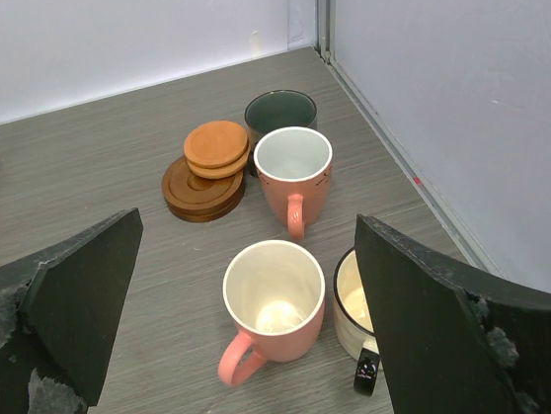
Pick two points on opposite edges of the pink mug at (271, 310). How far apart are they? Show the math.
Physical size: about 9.9 cm
Edges: (269, 360), (276, 241)
Size in the image = sqrt((276 - 269)^2 + (360 - 241)^2) = 119 px
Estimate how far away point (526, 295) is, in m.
0.072
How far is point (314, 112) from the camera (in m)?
0.466
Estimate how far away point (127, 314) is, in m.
0.416
